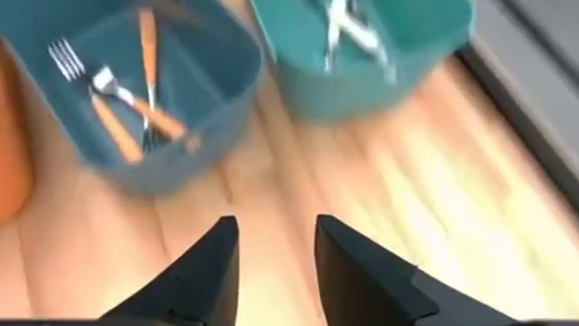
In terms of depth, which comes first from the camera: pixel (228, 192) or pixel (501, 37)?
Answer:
Between pixel (228, 192) and pixel (501, 37), the one closer to the camera is pixel (228, 192).
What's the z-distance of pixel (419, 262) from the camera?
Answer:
Looking through the camera, pixel (419, 262) is about 42.1 centimeters away.
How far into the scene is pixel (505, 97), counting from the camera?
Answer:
From the lens, pixel (505, 97) is about 49.2 centimeters away.
